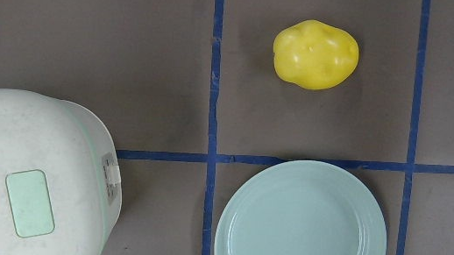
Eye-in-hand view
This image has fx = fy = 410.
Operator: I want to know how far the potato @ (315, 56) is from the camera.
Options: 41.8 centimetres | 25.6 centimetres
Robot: 41.8 centimetres
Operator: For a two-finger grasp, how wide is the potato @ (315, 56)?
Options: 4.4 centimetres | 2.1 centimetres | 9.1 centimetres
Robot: 9.1 centimetres
